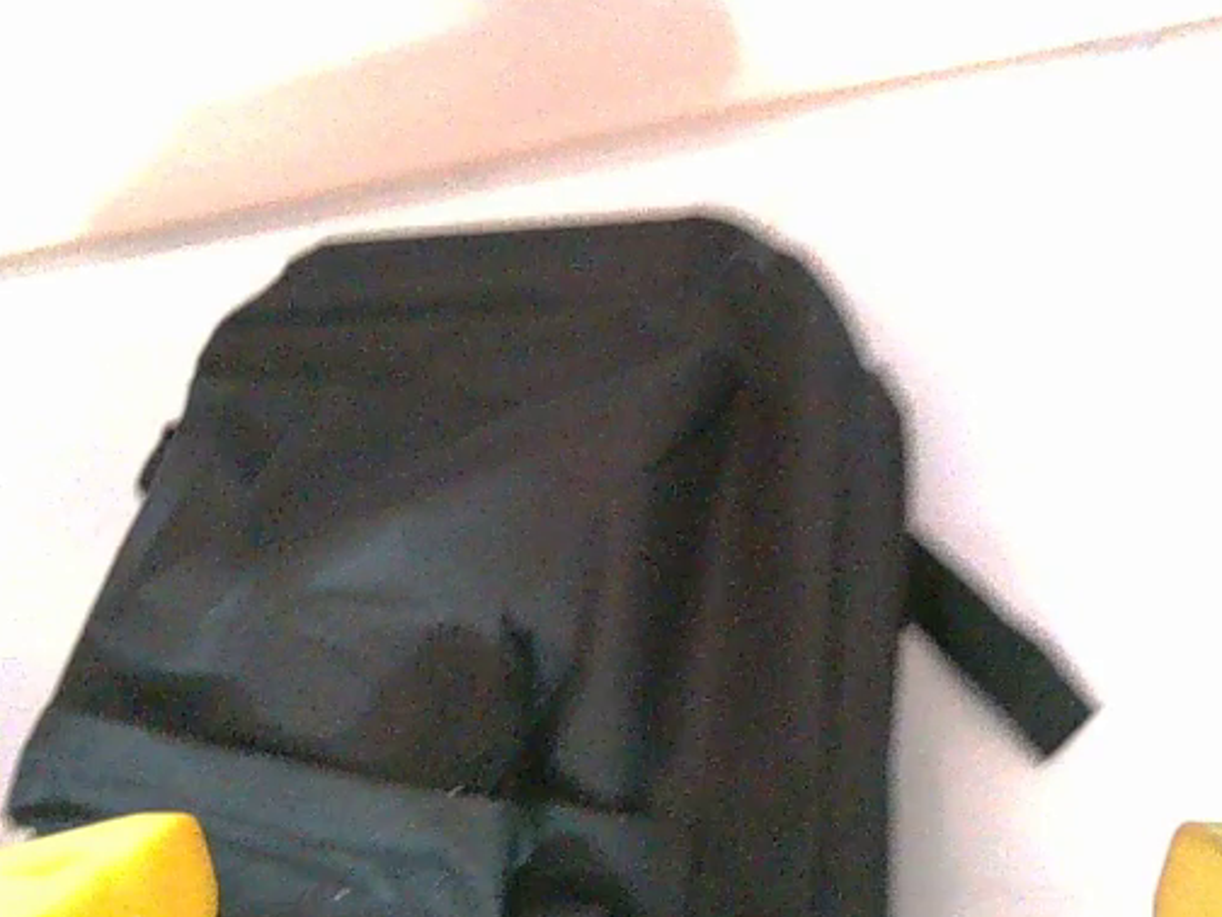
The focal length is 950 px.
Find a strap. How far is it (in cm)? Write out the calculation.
Position in the image: (1002, 661)
Opposite edges: (959, 668), (1004, 622)
Apparent size = sqrt((1004 - 959)**2 + (668 - 622)**2) = 64 px
Actual size ~ 2.1 cm
Depth = focal length * actual size / apparent size = 950 * 2.1 / 64 = 31.2 cm
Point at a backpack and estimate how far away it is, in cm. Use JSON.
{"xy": [517, 581], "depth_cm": 27.1}
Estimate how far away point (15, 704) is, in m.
0.46
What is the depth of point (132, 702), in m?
0.30
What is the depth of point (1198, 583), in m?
0.29
